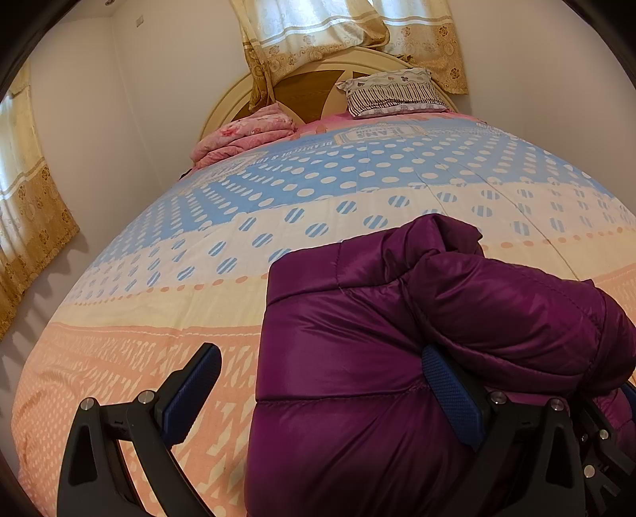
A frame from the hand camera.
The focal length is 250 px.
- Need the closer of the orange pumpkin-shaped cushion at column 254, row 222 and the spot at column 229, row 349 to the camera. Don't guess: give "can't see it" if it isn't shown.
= can't see it
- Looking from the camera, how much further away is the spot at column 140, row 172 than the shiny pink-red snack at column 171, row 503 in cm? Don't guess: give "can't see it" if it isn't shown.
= can't see it
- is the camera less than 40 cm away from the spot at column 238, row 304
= yep
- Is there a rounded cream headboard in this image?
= yep
